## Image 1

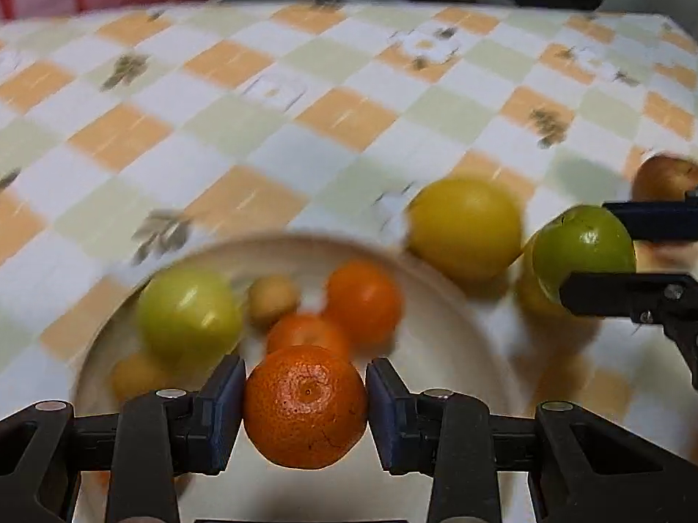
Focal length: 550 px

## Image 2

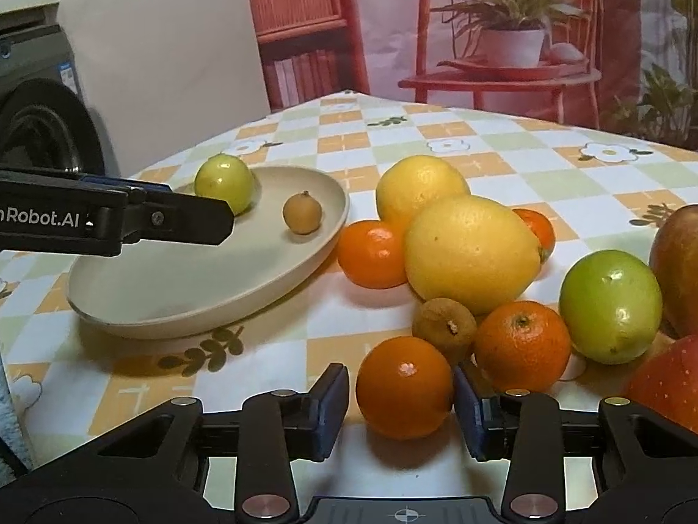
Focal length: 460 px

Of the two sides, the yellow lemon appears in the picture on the right.
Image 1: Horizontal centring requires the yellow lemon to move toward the left.
